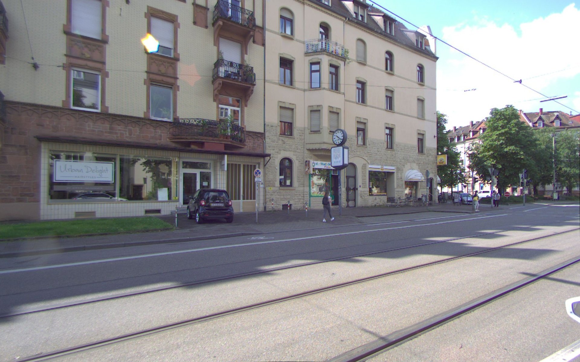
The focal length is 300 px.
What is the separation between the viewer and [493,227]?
1170 cm

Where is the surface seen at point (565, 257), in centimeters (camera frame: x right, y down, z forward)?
(600, 156, 652)

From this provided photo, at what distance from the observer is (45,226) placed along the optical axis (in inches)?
382

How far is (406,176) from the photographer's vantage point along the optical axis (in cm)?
2850

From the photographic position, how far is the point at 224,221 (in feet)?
44.7

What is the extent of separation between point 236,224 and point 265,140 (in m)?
8.56

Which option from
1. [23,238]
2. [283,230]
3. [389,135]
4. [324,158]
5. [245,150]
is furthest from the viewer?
[389,135]

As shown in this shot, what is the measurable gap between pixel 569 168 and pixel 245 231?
6029 cm

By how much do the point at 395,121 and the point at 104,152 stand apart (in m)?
23.9

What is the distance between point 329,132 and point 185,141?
10.3 m

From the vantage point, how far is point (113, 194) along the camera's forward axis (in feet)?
49.6

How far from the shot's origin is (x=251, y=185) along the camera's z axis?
1983cm

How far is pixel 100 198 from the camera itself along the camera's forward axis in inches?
578

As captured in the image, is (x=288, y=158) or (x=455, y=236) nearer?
(x=455, y=236)

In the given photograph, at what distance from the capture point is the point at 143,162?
20610 millimetres

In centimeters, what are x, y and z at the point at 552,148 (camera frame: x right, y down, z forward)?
(4003, -509, 4583)

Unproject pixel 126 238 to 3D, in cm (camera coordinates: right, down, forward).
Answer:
(-528, 169, 950)

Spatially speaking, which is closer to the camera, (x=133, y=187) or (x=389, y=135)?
(x=133, y=187)

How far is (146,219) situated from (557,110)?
316ft

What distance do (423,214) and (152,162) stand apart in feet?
62.3

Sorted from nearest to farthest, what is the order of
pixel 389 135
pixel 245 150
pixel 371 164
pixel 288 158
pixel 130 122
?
pixel 130 122
pixel 245 150
pixel 288 158
pixel 371 164
pixel 389 135

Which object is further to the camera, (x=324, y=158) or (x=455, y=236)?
(x=324, y=158)

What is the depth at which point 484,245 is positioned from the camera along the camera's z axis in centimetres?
797
